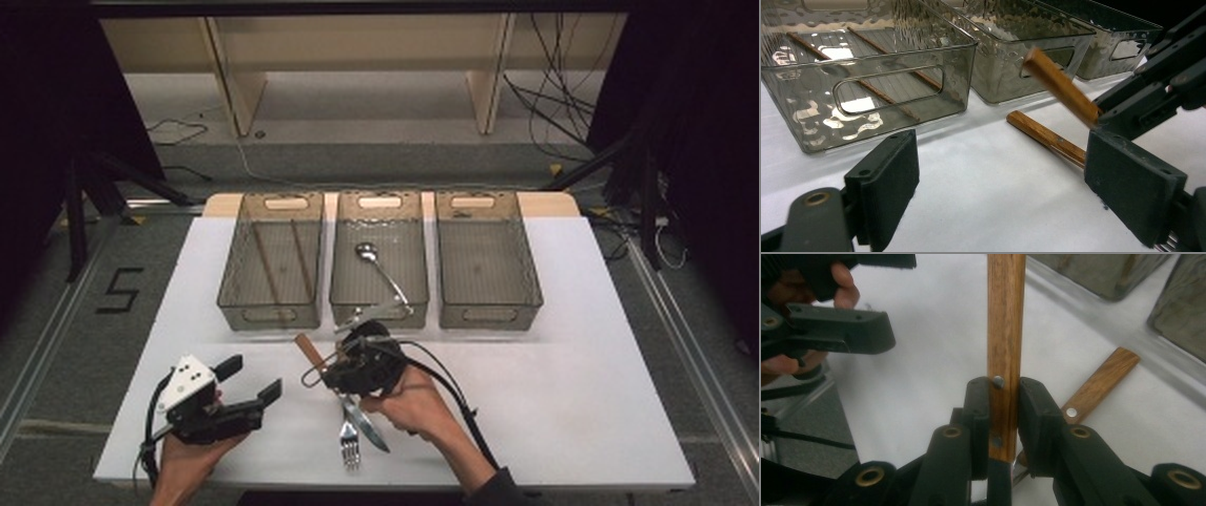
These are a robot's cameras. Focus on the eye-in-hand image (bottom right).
Input: Measured from the camera, is the point at (1166, 331) farther than the point at (1005, 473)?
Output: Yes
Input: closer one? the utensil @ (1005, 333) / the point at (893, 293)
Tell me briefly.
Output: The utensil @ (1005, 333).
Input: how far apart the utensil @ (1005, 333) and the point at (1180, 364)
(in centimeters) Tell me briefly.
Output: approx 13.7 centimetres
Input: Camera distance of the point at (1180, 364) in centimeters? Tell me briefly.
Output: Looks like 14.8 centimetres.
Input: How much distance lies between the point at (893, 293) and the point at (1005, 473), point to point in centimeters? Tell me briefly.
Output: Roughly 25.1 centimetres in a straight line.
Input: The point at (883, 271) and the point at (1050, 341): which is further from the camera? Tell me briefly.
Output: It's the point at (883, 271).
Input: need distance the point at (1050, 341) to the point at (883, 271)
(in centimeters) Tell me briefly.
Output: About 23.5 centimetres apart.
